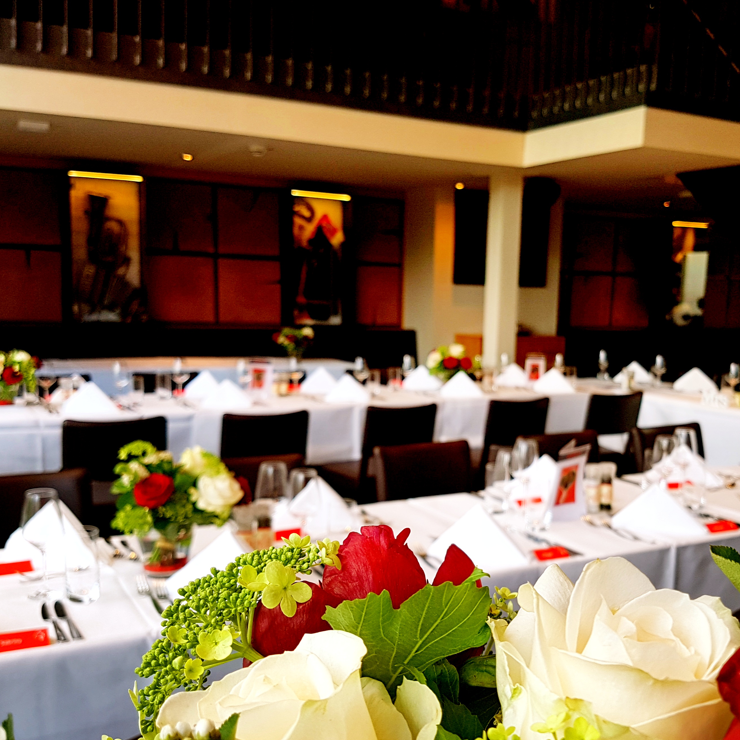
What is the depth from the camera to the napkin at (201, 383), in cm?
507.5
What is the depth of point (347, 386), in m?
4.96
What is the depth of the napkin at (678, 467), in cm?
318.9
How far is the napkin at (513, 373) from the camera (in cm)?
597.7
